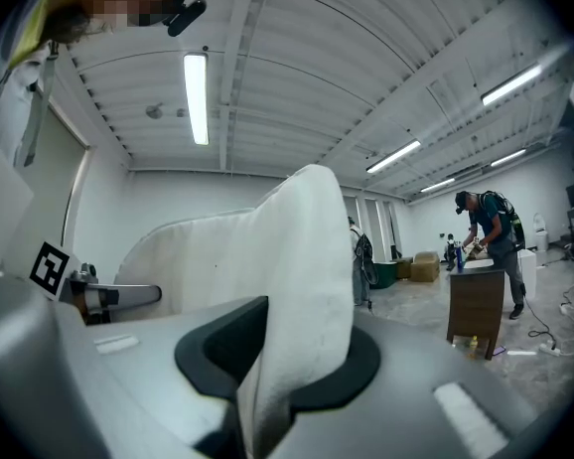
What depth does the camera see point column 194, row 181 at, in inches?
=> 100.0 in.
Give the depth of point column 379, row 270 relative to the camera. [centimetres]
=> 324.9 cm.
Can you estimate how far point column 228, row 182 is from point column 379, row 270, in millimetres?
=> 3943 mm.
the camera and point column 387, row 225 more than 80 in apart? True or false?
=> True.
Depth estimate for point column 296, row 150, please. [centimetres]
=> 260.3 cm.
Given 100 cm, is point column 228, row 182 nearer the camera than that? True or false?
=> False.
